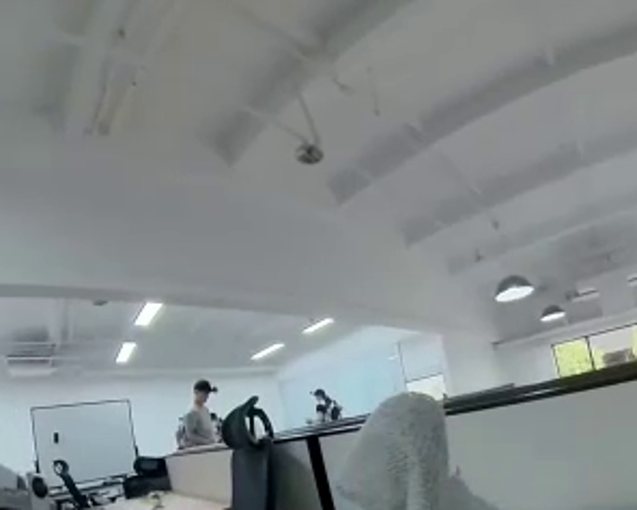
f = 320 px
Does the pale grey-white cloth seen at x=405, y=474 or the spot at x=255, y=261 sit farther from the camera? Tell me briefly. the spot at x=255, y=261
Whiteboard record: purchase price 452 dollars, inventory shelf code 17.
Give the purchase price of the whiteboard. The whiteboard's purchase price is 452 dollars.
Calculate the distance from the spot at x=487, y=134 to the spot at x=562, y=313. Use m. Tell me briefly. approx 3.26 m
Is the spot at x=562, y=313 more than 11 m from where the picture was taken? nope
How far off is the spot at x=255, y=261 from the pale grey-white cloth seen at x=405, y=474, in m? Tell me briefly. About 3.14 m apart.
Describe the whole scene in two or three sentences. A tilted view looks up across a bright, open office with white walls and a high ceiling with beams. Two people in dark caps are in the background beyond low partitions, with a whiteboard on the left and lights overhead. A pale, fuzzy-textured item is in the foreground, near a dark chair back.
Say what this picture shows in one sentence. It shows a large white-walled office seen from a low angle, with two people wearing caps in the background.
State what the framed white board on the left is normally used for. Writing and drawing with markers
